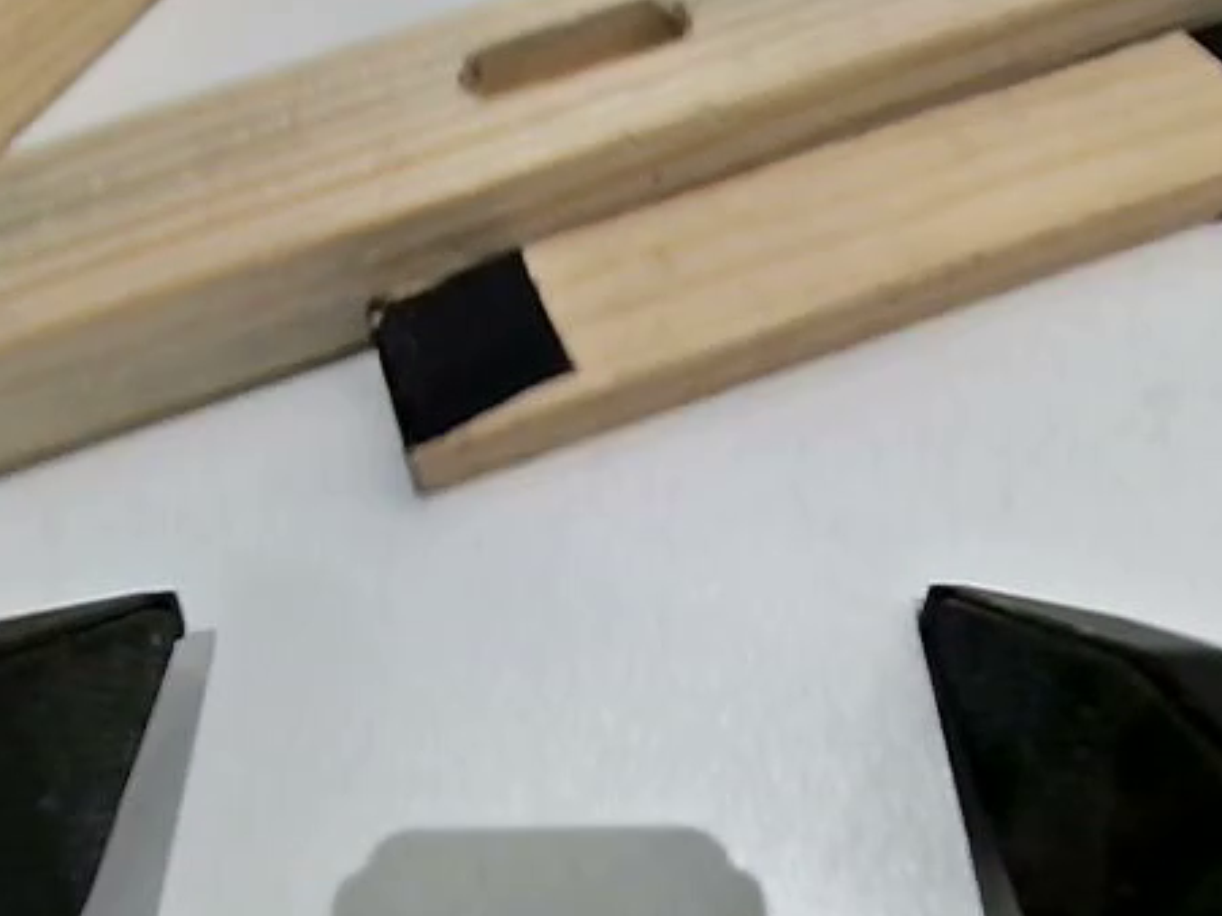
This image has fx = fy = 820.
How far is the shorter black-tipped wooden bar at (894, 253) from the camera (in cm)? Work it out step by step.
Real size ≈ 2.9 cm
Edges: (853, 134), (917, 321)
Size in pixels = √((917 - 853)² + (321 - 134)²) = 198 px
Distance = focal length × real size / size in pixels = 820 × 2.9 / 198 = 12.0 cm
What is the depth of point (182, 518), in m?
0.117
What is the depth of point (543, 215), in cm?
11.3
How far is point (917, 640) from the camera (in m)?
0.099
